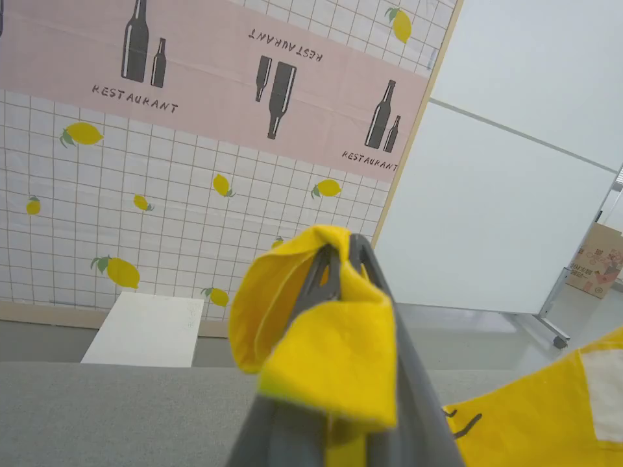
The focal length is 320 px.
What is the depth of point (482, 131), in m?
1.137
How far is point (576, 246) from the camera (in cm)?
150.5
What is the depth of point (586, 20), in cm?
108.7
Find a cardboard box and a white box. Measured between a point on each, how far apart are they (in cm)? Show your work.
Cardboard box: at (603, 259), depth ~ 235.3 cm
White box: at (145, 330), depth ~ 76.4 cm
Difference across the image ~ 253.5 cm
Depth difference = 235.3 - 76.4 = 158.9 cm
Distance = sqrt(difference across the image**2 + depth difference**2) = sqrt(253.5**2 + 158.9**2) = 299.2 cm
